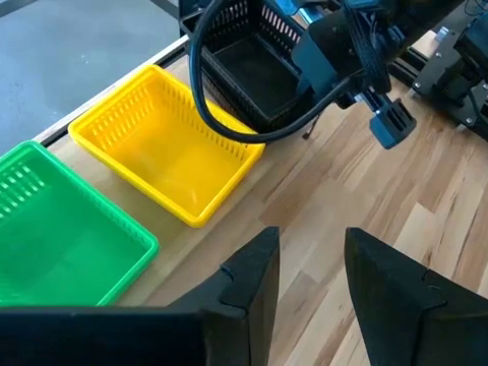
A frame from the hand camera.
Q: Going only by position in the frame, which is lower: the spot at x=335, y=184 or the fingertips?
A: The fingertips.
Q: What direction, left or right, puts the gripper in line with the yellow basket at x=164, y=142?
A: Left.
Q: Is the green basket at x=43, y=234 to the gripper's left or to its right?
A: Left.
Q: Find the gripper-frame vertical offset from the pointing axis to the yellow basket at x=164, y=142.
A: Down by 2.8 cm.
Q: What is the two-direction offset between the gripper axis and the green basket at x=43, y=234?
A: Left by 25.2 cm, down by 9.9 cm.
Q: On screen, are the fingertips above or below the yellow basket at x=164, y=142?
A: Below.
